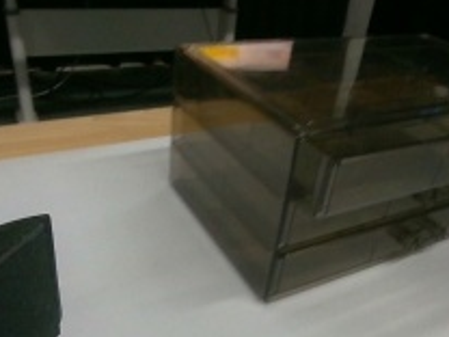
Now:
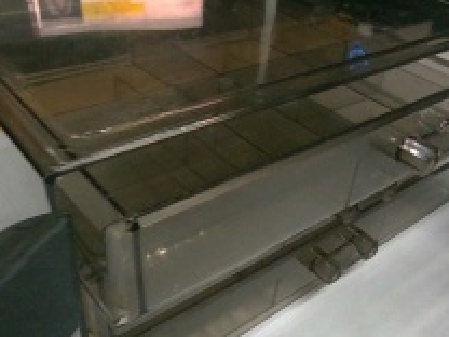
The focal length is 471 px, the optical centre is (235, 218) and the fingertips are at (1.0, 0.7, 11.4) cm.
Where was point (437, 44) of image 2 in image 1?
out of view
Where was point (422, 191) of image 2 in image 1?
out of view
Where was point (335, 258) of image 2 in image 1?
[415, 235]
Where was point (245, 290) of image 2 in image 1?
[357, 240]
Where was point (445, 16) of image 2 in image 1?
out of view
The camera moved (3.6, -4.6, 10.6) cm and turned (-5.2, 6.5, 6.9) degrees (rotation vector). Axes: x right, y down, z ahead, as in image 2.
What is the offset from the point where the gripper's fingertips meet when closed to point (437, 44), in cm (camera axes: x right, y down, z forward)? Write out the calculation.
Same point in image 1: out of view, so can't triangulate
Depth ≈ 17.6 cm
Right of the camera = (x - centre x) · depth / focal length = (437 - 235) · 17.6 / 471 = 7.5 cm
Down from the camera = (y - centre y) · depth / focal length = (44 - 218) · 17.6 / 471 = -6.5 cm
From the fingertips = (right, down, depth) - fingertips = (7.5, -6.5, 17.6) - (1.0, 0.7, 11.4) = (6.5, -7.2, 6.2) cm
If I closed now, would that point be between the fingertips? no
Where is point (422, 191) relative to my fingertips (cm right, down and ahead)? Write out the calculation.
Same point in image 1: out of view, so can't triangulate
Depth ≈ 23.8 cm
Right of the camera = (x - centre x) · depth / focal length = (422 - 235) · 23.8 / 471 = 9.4 cm
Down from the camera = (y - centre y) · depth / focal length = (191 - 218) · 23.8 / 471 = -1.4 cm
From the fingertips = (right, down, depth) - fingertips = (9.4, -1.4, 23.8) - (1.0, 0.7, 11.4) = (8.4, -2.1, 12.4) cm
If I closed now, would that point be between the fingertips? no
